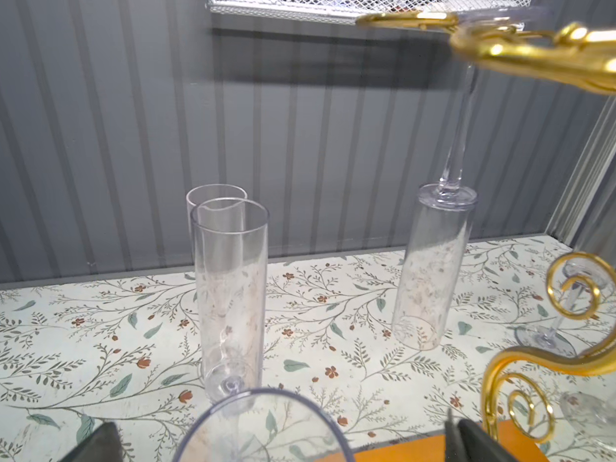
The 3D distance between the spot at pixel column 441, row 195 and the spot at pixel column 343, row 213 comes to 391 millimeters.
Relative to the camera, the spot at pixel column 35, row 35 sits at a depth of 400 millimeters.
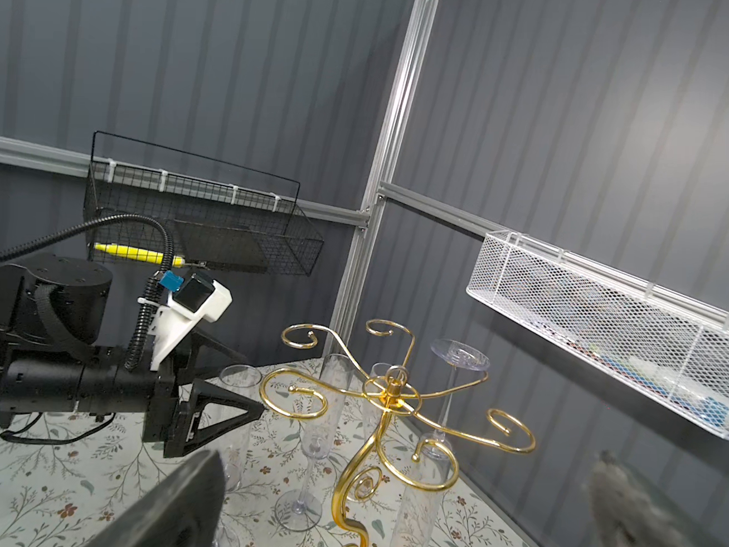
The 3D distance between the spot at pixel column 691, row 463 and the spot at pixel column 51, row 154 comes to 1034 millimeters.
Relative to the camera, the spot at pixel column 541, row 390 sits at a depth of 668 millimeters.
